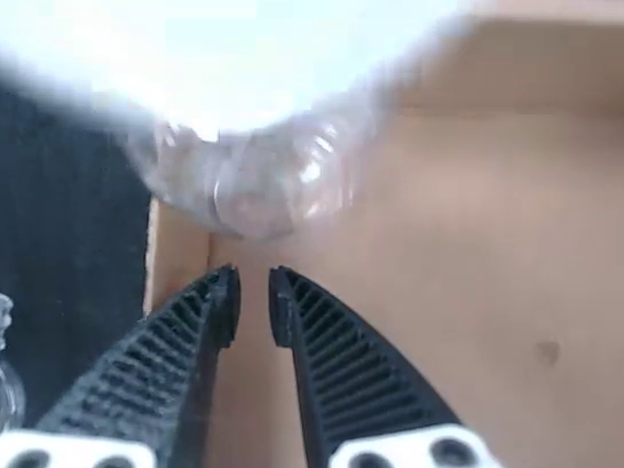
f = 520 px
Going straight from the box floor at (478, 264) to the spot at (554, 203) covers 2.8 cm.
Going straight from the spot at (137, 238) to the spot at (99, 439) covers 8.0 cm.
Going straight from the spot at (617, 105) to the spot at (619, 396) covers 8.2 cm.
Going straight from the spot at (91, 415) to the spot at (302, 322) covers 4.4 cm.
Relative to the camera, the spot at (554, 203) sits at a depth of 15.5 cm.
Depth-wise, of the spot at (99, 439) and the box floor at (478, 264), the nearer is the spot at (99, 439).
The range from the camera to the spot at (619, 396) is 15.4 cm.
